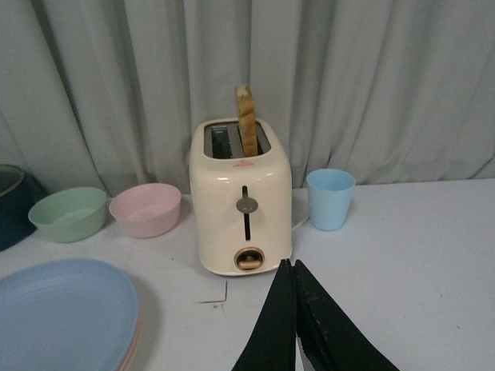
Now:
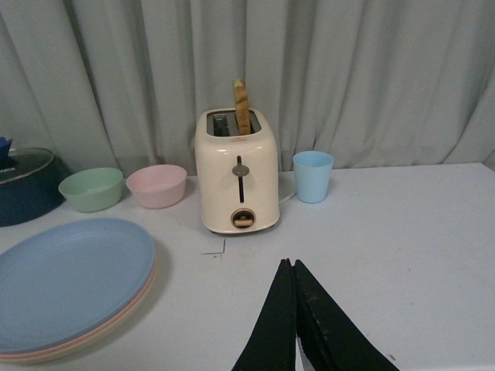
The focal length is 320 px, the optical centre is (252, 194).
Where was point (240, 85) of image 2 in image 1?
[245, 93]
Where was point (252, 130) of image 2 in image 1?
[259, 149]
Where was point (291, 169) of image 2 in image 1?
[302, 185]
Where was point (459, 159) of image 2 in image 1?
[494, 174]
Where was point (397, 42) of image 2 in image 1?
[432, 40]
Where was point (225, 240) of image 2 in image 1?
[228, 282]
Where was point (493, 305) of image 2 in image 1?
out of view
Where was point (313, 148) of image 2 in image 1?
[328, 163]
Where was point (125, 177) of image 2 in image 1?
[110, 196]
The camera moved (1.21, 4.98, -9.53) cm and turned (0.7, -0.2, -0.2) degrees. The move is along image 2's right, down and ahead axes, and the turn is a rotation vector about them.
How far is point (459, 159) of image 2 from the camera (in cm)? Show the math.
In image 1: (494, 174)
Lens distortion: small
Without the rotation = (494, 174) rotated by (-0.7, 0.2, 0.2) degrees = (496, 179)
Parallax in x = 496 - 459 = 37 px
Pixels from centre = 496 - 252 = 244 px
Depth = (focal length · move right - pixels from centre · move ahead) / parallax = (320 · 1.21 - 244 · (-9.53)) / 37 = (387.2 - (-2325.32)) / 37 = 2712.52 / 37 = 73.3 cm
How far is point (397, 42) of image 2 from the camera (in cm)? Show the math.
In image 1: (432, 40)
Lens distortion: small
Without the rotation = (432, 40) rotated by (-0.7, 0.2, 0.2) degrees = (433, 45)
Parallax in x = 433 - 397 = 36 px
Pixels from centre = 433 - 252 = 181 px
Depth = (focal length · move right - pixels from centre · move ahead) / parallax = (320 · 1.21 - 181 · (-9.53)) / 36 = (387.2 - (-1724.93)) / 36 = 2112.13 / 36 = 58.7 cm
